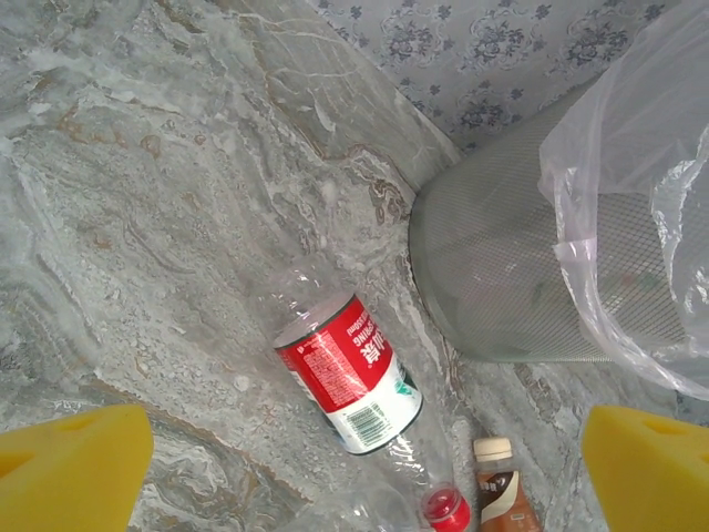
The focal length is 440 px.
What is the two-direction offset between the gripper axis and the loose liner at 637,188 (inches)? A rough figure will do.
Needs 6 inches to the right and 0 inches up to point at the loose liner at 637,188.
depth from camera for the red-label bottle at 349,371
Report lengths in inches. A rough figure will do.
About 11 inches from the camera.
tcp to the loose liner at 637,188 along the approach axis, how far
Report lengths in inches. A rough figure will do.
The loose liner at 637,188: 7 inches.
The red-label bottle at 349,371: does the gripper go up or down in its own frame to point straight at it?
In the gripper's own frame, the vertical direction toward the red-label bottle at 349,371 is down.
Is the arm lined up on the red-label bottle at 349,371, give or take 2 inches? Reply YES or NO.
NO
